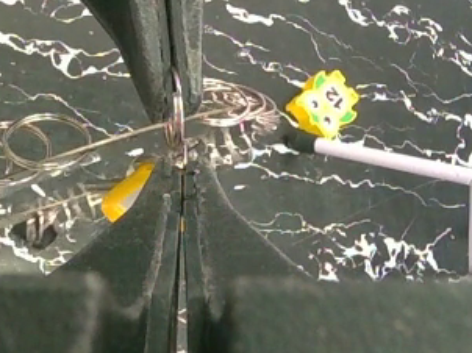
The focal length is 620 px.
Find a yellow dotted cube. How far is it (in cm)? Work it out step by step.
Location: (322, 105)
Opposite edges: (304, 85), (345, 125)
Apparent size = sqrt((345 - 304)^2 + (125 - 85)^2) = 57 px
True size ≈ 5.4 cm
Depth = focal length * true size / apparent size = 620 * 5.4 / 57 = 58.7 cm
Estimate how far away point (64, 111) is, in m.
0.465
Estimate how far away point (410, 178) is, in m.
0.618
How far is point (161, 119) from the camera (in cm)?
16.0
